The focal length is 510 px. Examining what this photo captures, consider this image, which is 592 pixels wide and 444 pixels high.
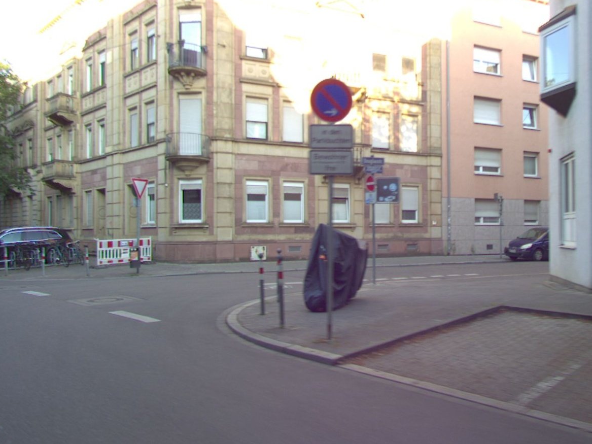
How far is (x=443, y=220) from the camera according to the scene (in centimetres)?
2555

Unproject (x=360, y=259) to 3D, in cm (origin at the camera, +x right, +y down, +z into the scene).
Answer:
(128, 71, 984)

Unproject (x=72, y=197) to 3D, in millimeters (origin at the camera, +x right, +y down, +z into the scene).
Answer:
(-12322, -1341, 30160)

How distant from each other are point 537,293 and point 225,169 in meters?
14.8

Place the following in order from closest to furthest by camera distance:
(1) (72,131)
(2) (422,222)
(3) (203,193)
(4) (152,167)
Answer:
1. (3) (203,193)
2. (4) (152,167)
3. (2) (422,222)
4. (1) (72,131)

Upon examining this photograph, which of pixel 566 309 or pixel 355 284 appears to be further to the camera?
pixel 355 284

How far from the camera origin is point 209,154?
21.9m

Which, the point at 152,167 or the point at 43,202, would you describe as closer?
the point at 152,167

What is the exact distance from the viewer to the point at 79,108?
29.9 m

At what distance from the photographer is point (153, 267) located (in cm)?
2124

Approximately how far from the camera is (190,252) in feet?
70.9

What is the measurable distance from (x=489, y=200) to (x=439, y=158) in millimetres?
4089

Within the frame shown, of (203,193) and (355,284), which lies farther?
(203,193)

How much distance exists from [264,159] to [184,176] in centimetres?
344

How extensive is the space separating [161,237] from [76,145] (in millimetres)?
10937

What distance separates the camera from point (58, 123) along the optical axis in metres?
31.1

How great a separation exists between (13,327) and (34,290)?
20.1ft

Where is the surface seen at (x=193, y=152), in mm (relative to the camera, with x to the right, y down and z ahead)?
(-4220, -2834, 22007)

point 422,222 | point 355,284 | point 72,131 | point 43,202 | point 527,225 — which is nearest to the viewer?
point 355,284

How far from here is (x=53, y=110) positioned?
30.4 metres

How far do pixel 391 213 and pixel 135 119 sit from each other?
42.5ft

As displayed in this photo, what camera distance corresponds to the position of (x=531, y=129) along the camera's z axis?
91.3ft

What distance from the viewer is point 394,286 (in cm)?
1276
